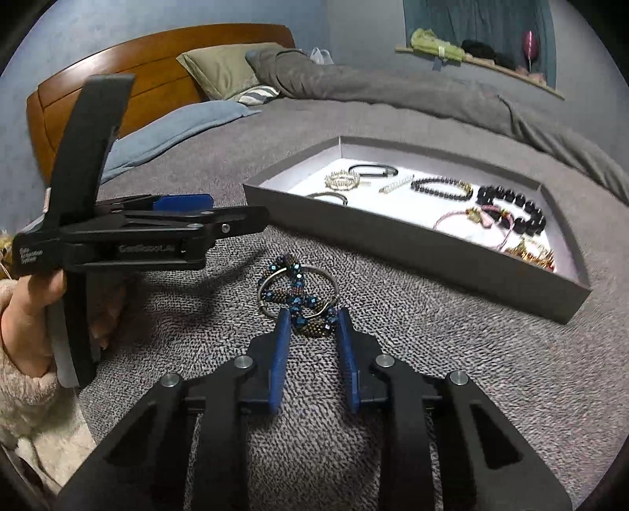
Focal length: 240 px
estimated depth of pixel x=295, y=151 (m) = 0.366
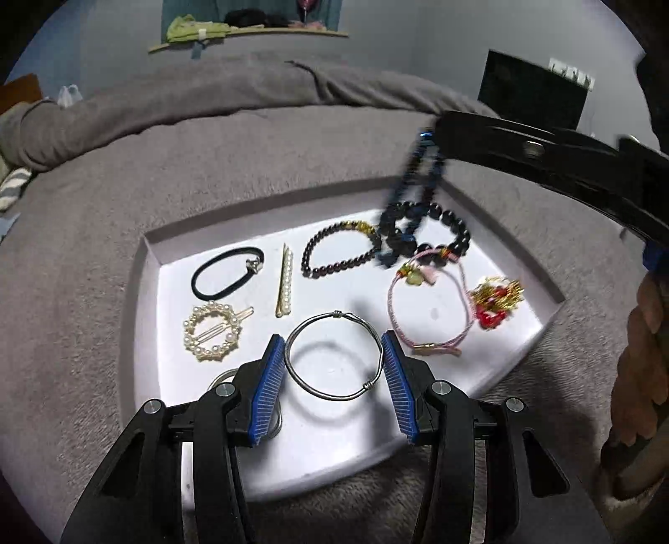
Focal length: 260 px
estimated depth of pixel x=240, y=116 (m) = 0.467
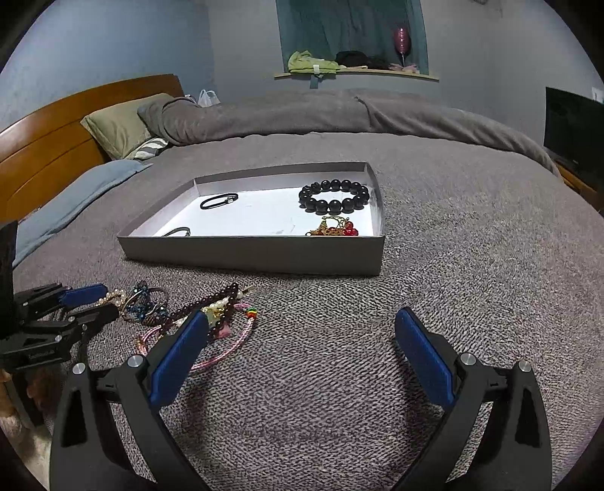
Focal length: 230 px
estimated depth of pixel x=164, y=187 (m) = 0.473
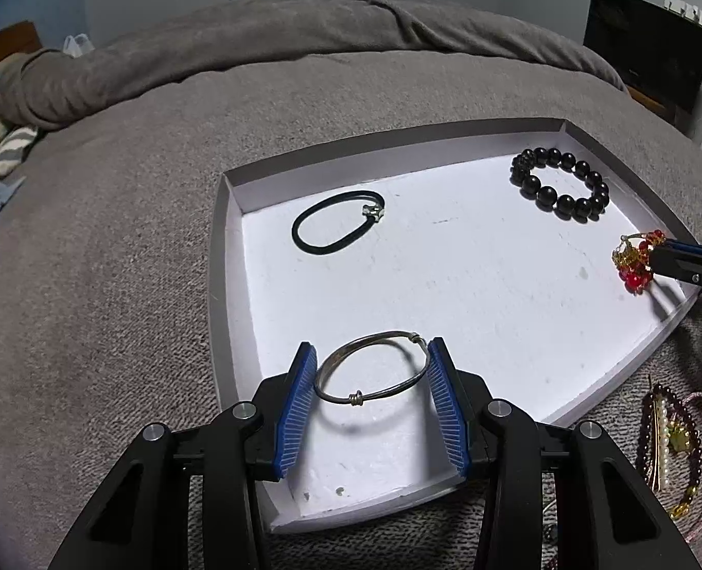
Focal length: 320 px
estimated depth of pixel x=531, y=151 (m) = 0.221
